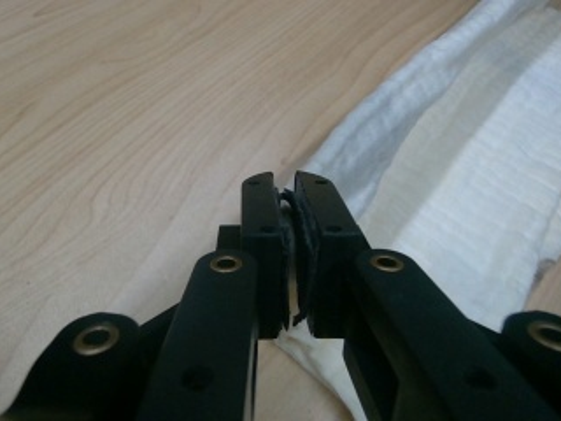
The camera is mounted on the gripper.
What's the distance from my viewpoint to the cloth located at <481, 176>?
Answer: The cloth located at <481, 176> sits about 201 mm away.
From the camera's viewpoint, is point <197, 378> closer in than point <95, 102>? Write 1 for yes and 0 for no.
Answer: 1
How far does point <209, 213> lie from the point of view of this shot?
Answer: I'd estimate 175 mm.
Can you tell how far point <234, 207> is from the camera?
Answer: It's 178 mm away.
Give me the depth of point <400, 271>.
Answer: About 74 mm from the camera.
